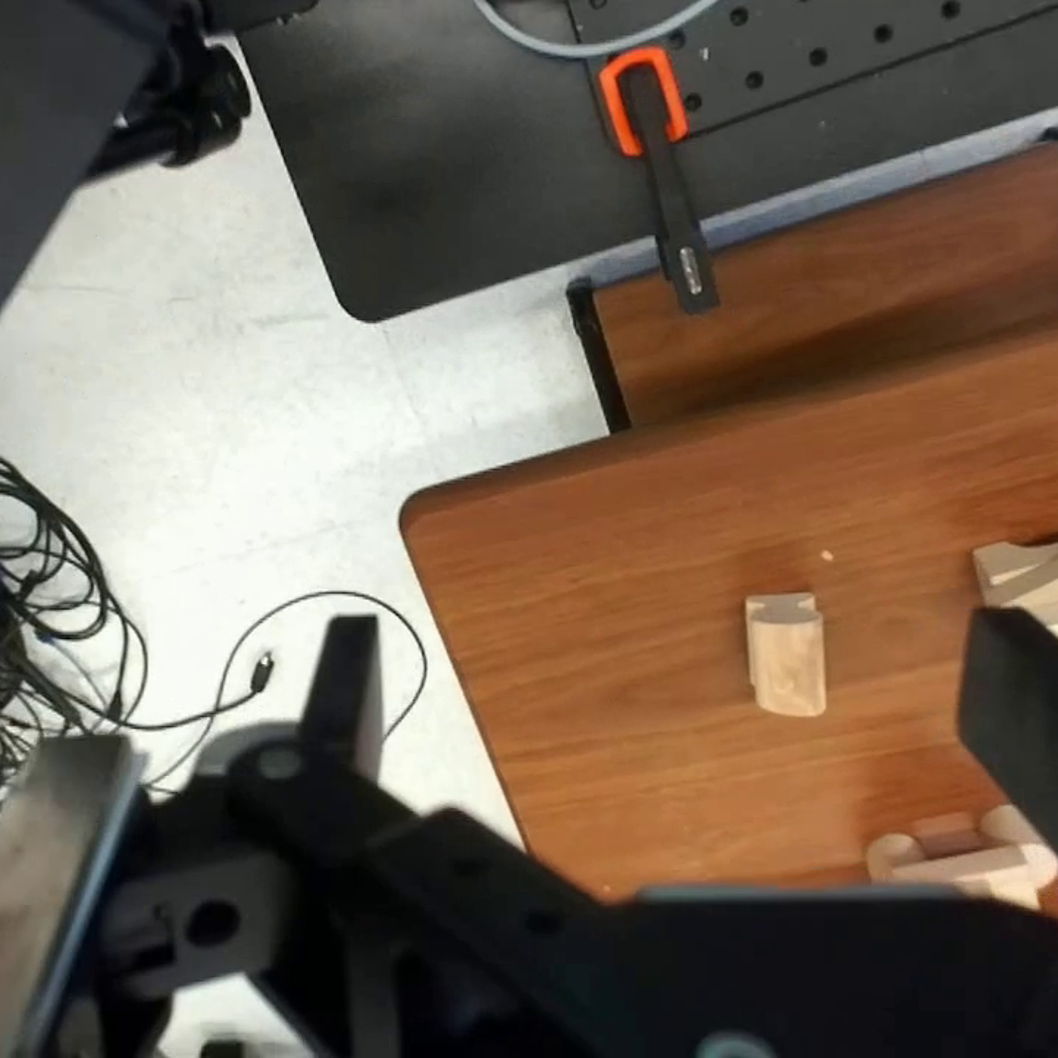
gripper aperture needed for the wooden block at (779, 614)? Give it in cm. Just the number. 3.4
